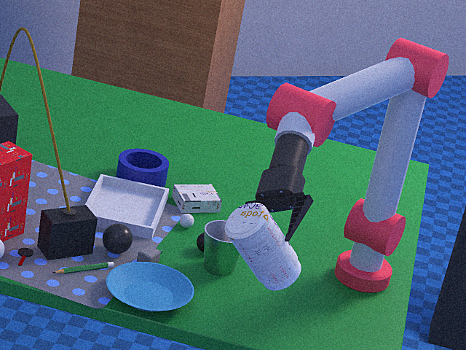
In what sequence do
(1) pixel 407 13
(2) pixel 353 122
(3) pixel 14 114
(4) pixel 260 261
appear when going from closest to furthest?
(4) pixel 260 261, (3) pixel 14 114, (2) pixel 353 122, (1) pixel 407 13

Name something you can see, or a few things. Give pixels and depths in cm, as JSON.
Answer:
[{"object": "jar", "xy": [263, 246], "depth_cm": 173.9}, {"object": "charger", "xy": [149, 254], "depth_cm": 217.9}]

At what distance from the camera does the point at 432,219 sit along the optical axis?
4.559 meters

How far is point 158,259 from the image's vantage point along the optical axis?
2201 millimetres

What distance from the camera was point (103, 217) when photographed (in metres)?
2.280

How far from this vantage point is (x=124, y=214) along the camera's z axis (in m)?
2.349

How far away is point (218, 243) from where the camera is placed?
2.166 metres

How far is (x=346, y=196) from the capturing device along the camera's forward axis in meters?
2.596

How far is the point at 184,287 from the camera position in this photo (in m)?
2.121

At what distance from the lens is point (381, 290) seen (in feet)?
7.405

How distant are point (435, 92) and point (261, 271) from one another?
0.535m

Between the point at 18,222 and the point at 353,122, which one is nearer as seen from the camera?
the point at 18,222

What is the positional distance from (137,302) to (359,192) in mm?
735

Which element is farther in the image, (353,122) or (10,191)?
(353,122)

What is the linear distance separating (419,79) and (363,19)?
365.9cm

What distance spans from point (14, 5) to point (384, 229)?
307.4 centimetres

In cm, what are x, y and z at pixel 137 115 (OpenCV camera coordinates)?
(-22.5, -13.9, 278.2)

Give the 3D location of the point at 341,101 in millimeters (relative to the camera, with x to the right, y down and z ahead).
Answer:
(181, -122, 1978)
